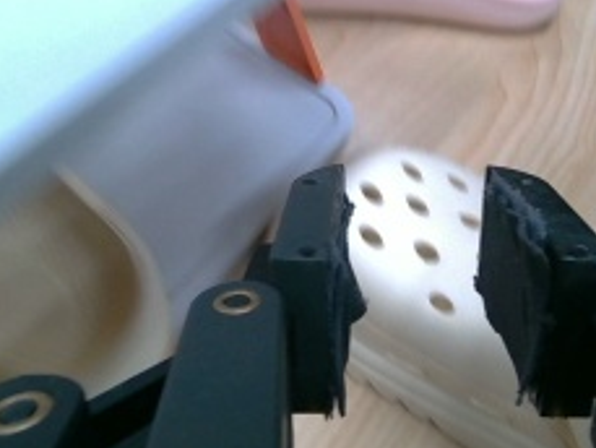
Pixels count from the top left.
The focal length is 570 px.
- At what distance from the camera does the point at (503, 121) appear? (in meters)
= 0.341
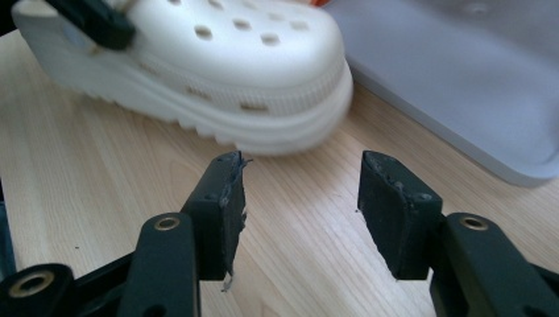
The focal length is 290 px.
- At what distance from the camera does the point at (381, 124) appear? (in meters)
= 0.220
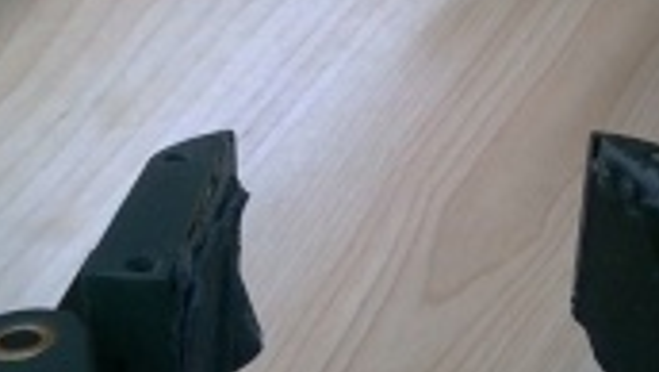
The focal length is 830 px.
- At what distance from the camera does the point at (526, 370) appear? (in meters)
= 0.191
